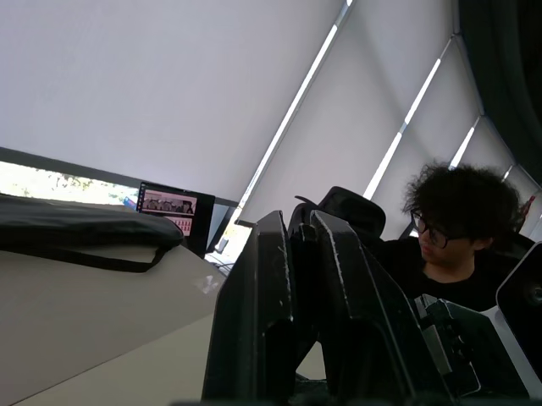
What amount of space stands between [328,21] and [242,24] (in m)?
0.375

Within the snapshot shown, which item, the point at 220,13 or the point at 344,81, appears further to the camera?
the point at 344,81

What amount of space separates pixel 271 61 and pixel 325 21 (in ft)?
0.884

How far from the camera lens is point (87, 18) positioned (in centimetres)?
67.1

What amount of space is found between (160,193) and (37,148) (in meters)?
0.302

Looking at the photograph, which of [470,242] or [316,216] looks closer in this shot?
[316,216]

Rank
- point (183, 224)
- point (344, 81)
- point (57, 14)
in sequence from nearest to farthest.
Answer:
point (57, 14), point (183, 224), point (344, 81)

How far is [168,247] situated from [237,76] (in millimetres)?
594

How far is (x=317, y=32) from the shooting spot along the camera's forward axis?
115.4cm

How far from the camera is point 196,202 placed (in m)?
1.023

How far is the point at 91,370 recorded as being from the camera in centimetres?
31.8

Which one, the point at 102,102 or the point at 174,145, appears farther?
the point at 174,145

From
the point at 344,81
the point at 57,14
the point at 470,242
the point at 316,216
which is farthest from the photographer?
the point at 344,81

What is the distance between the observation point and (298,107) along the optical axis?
124.9 cm

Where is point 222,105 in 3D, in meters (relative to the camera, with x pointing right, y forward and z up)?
(-0.144, 1.022, 0.290)

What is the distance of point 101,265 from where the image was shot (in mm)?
500

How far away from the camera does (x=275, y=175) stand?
1.321 m

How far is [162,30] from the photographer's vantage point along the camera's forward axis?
2.627 feet

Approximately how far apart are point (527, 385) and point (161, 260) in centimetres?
59.4

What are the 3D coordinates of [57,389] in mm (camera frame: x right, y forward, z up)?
(-181, 282, -161)

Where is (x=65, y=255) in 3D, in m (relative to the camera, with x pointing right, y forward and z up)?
(-0.290, 0.473, -0.079)

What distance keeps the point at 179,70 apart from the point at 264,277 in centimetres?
92.2

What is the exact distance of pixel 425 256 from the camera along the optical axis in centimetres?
89.6
